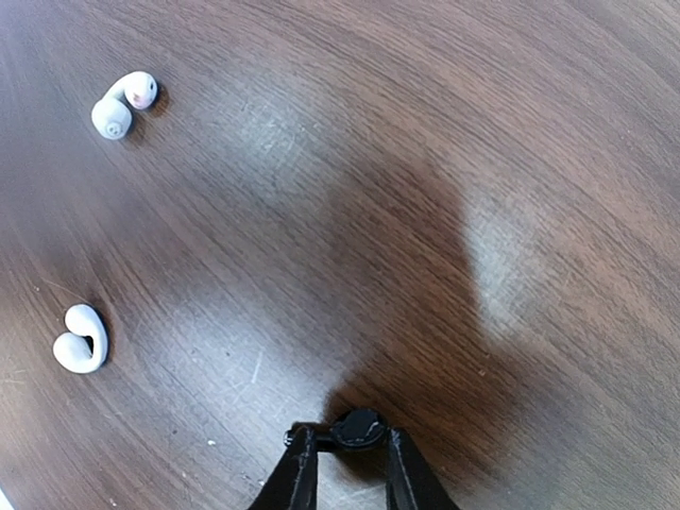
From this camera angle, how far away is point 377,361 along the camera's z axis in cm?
9.6

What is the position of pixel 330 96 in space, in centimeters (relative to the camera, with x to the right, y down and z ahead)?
(-0.4, -4.6, 9.9)

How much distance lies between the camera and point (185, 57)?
112 millimetres

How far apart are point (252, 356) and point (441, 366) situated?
0.055 meters

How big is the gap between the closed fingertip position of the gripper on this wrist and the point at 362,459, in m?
0.009

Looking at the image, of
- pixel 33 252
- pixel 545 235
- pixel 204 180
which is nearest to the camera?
pixel 545 235

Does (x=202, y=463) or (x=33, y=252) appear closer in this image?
(x=202, y=463)

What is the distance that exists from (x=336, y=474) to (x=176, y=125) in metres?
0.127

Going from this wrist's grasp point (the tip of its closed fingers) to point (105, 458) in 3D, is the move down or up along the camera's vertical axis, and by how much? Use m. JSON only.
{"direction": "down", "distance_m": 0.040}

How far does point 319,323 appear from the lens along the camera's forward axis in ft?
0.326

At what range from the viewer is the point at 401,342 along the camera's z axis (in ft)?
0.309

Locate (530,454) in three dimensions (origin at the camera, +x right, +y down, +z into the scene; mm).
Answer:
(55, 59, 85)

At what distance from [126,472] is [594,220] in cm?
19.9

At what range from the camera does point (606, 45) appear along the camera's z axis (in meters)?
0.080

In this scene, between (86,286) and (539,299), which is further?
(86,286)

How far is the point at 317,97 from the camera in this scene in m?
0.100

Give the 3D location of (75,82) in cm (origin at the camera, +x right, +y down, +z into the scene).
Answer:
(-13.2, -8.4, 12.9)

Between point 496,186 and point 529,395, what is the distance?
5.8 centimetres

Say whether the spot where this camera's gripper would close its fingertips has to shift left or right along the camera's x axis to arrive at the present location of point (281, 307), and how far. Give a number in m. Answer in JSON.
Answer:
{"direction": "left", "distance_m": 0.020}

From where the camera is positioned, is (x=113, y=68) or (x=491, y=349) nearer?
(x=491, y=349)

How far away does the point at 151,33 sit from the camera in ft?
0.386

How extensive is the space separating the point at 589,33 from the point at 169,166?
147 millimetres

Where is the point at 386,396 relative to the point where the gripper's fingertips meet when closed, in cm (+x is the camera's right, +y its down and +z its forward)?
(1.0, -1.4, 0.3)

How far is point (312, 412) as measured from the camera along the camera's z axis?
0.099 meters

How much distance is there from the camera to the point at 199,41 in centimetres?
11.1

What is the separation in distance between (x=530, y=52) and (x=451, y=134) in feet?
0.126

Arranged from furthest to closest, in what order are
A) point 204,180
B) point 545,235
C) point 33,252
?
point 33,252, point 204,180, point 545,235
